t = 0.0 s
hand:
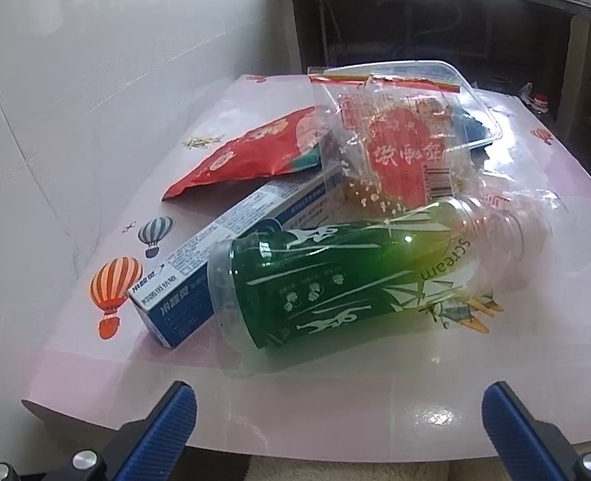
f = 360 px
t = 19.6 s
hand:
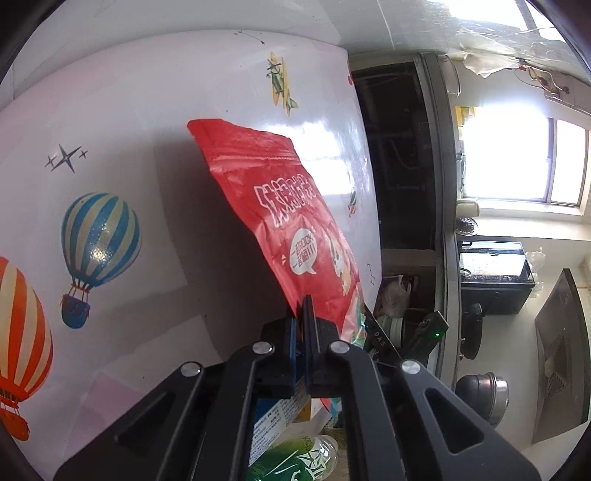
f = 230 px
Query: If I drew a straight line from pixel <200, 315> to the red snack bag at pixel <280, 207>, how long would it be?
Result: Just about 8.4 centimetres.
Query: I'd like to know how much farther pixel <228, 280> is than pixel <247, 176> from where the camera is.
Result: The gap is 3.8 centimetres.
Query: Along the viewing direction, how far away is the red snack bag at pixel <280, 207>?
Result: Its depth is about 12.6 centimetres.
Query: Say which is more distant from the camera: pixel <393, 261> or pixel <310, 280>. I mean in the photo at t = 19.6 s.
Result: Pixel <393, 261>, I'd say.
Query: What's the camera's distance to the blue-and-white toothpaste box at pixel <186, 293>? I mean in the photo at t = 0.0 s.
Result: Looks like 22.1 centimetres.
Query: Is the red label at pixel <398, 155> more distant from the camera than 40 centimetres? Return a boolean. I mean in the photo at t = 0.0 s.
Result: false
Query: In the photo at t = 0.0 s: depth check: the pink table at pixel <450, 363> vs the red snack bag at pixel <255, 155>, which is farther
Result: It's the red snack bag.
